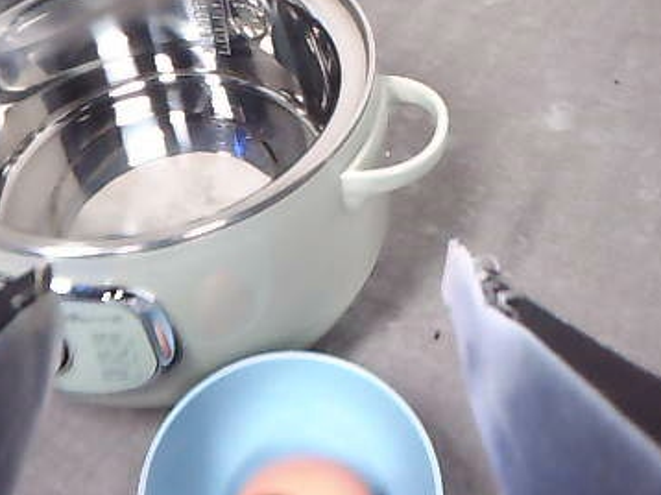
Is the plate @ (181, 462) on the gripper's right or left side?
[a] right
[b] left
b
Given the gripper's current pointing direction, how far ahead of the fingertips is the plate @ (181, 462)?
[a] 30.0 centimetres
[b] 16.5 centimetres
b
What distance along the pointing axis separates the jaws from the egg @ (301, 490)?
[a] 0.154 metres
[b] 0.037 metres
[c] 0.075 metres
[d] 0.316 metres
a
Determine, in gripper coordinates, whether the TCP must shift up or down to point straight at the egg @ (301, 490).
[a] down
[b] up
a
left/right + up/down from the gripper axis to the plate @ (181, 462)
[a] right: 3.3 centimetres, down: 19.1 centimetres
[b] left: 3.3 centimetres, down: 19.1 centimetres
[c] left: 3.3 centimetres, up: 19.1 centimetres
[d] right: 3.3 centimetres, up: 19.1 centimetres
b
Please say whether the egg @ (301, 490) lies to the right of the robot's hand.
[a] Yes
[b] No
a
